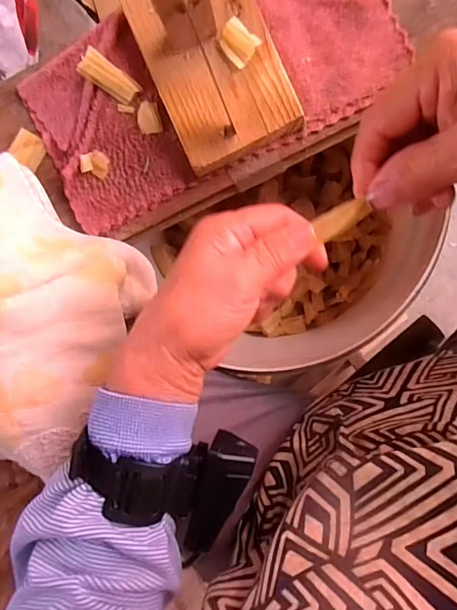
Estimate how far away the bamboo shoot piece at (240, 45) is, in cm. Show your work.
Edge pixels: (221, 29), (252, 57)
Real span ~ 3.0 cm
Span in pixels = sqrt((252 - 221)**2 + (57 - 29)**2) = 42 px
Focal length ~ 470 px
Distance = focal length * real span / span in pixels = 470 * 3.0 / 42 = 33.6 cm
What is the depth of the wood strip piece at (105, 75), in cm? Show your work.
Edge pixels: (81, 56), (138, 97)
Real span ~ 5.4 cm
Span in pixels = sqrt((138 - 81)**2 + (97 - 56)**2) = 70 px
Distance = focal length * real span / span in pixels = 470 * 5.4 / 70 = 36.3 cm
